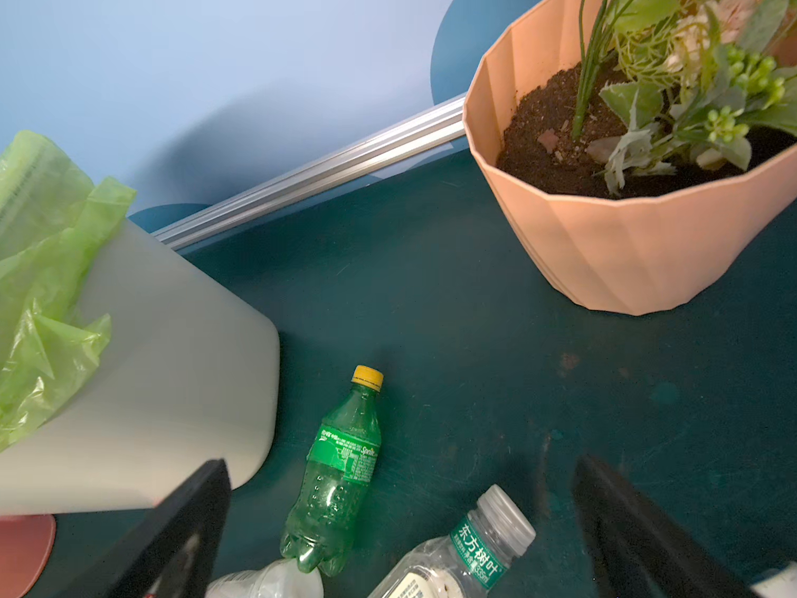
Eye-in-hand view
**Sliding the green Sprite bottle at x=316, y=541 straight sideways in the image until it meets the white cap at x=499, y=508, which direction would it travel: right or left?**
right

**If the aim is to nudge the white cap at x=499, y=508 so it ends up nearer the green Sprite bottle at x=316, y=541, should the gripper contact the white cap at x=499, y=508 on its left or right side from the camera's perspective?**
right

